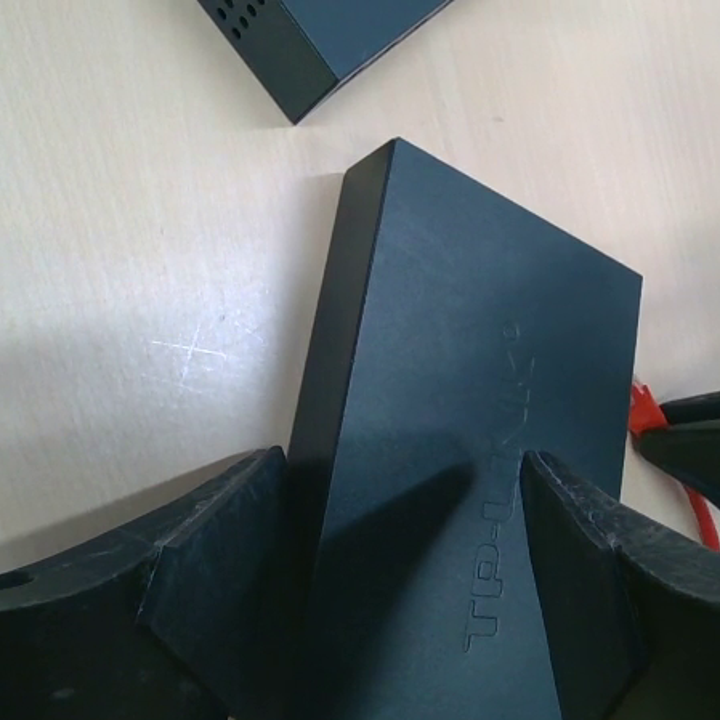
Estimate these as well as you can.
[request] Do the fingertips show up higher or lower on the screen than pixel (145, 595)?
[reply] Higher.
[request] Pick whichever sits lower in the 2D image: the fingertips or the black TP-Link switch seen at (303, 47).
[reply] The fingertips.
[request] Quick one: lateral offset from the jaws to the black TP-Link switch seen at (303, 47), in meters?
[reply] 0.021 meters to the left.
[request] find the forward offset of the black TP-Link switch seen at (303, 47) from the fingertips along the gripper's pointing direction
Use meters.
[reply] Approx. 0.066 meters.
